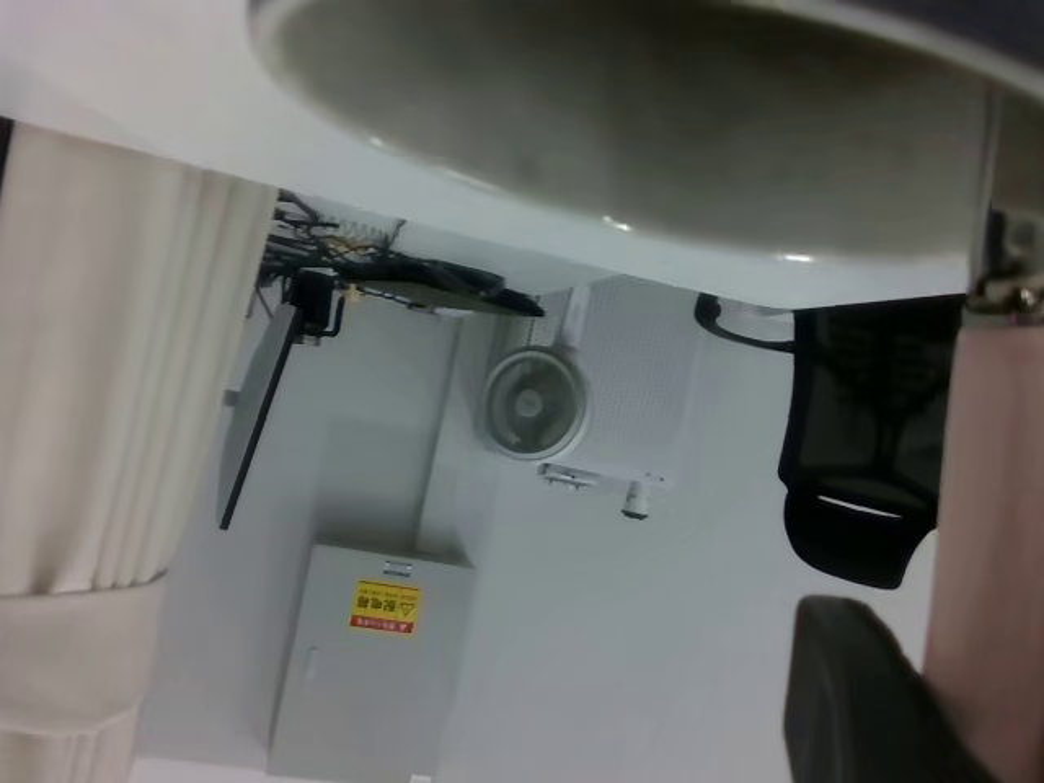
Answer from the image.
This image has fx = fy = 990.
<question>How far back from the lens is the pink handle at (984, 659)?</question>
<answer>11.5 cm.</answer>
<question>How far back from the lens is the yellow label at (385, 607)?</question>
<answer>300.2 cm.</answer>
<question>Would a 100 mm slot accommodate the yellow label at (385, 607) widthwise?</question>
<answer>No.</answer>
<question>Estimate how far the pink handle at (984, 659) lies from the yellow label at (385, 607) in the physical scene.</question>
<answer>298.1 cm.</answer>
